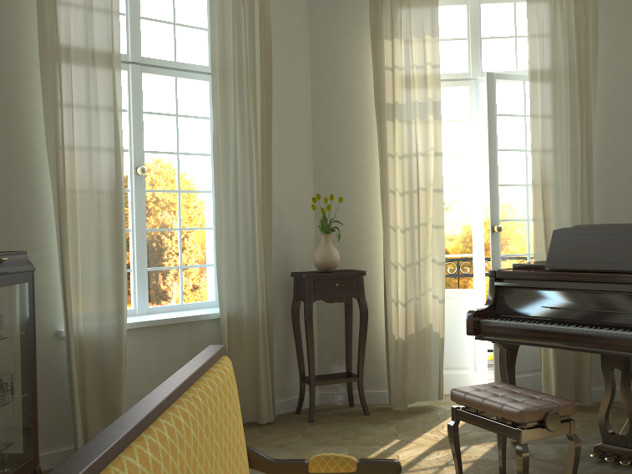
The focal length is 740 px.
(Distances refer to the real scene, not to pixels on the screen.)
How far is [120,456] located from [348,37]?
5.21 meters

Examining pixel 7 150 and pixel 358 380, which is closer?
pixel 7 150

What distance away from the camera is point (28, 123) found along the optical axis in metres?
4.59

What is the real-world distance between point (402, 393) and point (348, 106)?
2.37 metres

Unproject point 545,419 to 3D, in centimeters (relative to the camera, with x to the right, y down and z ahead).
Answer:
(112, 89, 361)

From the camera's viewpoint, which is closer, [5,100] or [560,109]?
[5,100]

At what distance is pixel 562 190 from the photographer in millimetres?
5830

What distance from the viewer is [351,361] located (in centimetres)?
597

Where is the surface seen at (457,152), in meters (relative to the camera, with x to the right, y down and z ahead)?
(1.22, -0.73, 6.36)

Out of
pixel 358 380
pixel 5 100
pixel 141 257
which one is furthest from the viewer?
pixel 358 380

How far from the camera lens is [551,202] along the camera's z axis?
5786mm

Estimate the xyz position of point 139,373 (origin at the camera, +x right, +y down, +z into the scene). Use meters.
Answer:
(-1.20, 0.93, 5.08)

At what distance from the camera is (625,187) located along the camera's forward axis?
19.6 feet

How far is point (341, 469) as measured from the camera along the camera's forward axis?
7.87 ft

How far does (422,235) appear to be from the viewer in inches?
234

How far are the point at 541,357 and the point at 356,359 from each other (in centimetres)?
148

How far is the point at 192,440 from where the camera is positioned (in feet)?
5.56

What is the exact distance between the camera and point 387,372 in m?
5.98

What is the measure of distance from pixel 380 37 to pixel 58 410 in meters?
3.66

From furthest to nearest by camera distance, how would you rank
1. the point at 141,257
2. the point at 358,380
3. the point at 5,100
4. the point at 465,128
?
the point at 465,128
the point at 358,380
the point at 141,257
the point at 5,100

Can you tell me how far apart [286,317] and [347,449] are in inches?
53.6

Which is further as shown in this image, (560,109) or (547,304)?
(560,109)

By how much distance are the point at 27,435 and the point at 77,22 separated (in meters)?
2.50
